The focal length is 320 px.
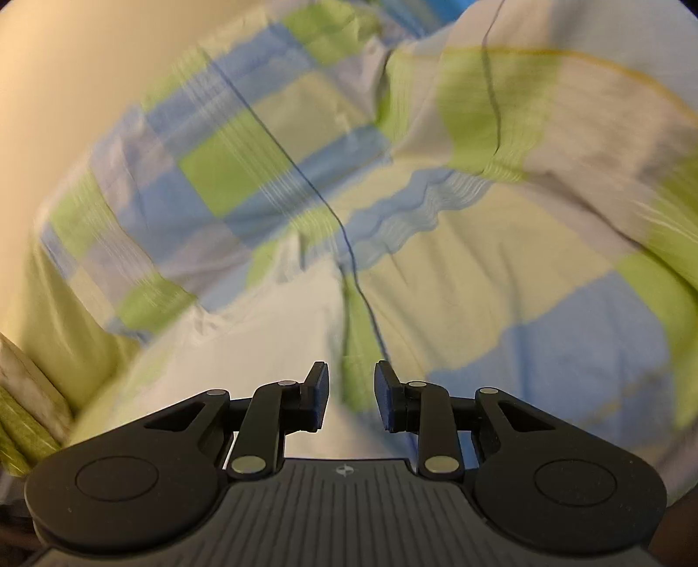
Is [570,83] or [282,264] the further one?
[282,264]

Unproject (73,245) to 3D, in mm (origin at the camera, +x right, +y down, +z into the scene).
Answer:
(-590, -110, 508)

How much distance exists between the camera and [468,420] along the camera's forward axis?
0.280ft

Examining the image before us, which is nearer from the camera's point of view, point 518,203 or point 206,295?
point 518,203

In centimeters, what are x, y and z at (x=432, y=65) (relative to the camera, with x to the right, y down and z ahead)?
(10.2, -27.7, 30.9)

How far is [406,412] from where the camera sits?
9.4 cm

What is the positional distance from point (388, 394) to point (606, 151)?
193 mm

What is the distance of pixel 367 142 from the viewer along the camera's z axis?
54.7 centimetres

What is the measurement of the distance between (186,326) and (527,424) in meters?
0.58

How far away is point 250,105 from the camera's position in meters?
0.49

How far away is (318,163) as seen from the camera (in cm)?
55.7

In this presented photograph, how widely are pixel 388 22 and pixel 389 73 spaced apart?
126mm

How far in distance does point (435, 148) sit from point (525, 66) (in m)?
0.20

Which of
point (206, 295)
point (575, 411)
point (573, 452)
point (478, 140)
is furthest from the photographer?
point (206, 295)

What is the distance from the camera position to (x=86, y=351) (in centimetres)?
67.2

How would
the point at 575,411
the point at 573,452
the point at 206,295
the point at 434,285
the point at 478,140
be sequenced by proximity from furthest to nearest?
the point at 206,295 > the point at 478,140 > the point at 434,285 > the point at 575,411 > the point at 573,452

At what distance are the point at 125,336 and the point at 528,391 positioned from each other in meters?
0.79

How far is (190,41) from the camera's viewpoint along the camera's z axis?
1.935 ft

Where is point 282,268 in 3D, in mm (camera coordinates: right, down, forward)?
(-93, -39, 450)

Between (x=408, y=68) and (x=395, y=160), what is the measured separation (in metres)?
0.16

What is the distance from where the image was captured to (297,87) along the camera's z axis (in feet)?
1.61

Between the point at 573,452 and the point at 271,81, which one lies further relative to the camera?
the point at 271,81

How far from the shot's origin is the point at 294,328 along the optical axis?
310 mm
